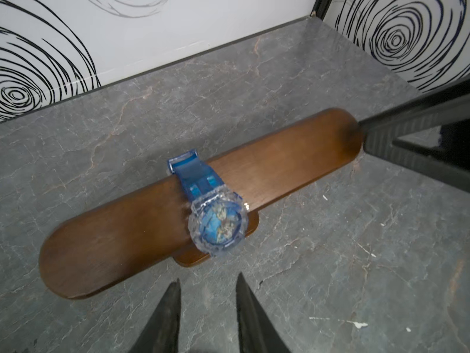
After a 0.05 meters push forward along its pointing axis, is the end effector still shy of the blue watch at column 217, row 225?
No

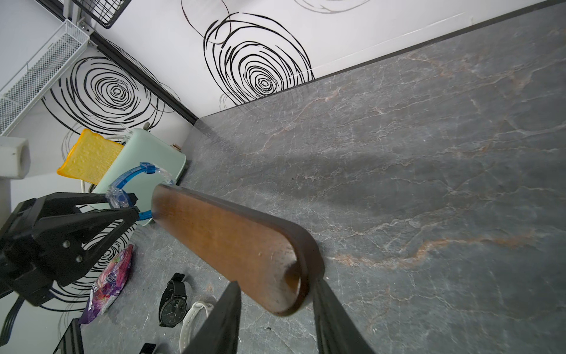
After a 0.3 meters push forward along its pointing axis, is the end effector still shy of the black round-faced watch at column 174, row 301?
No

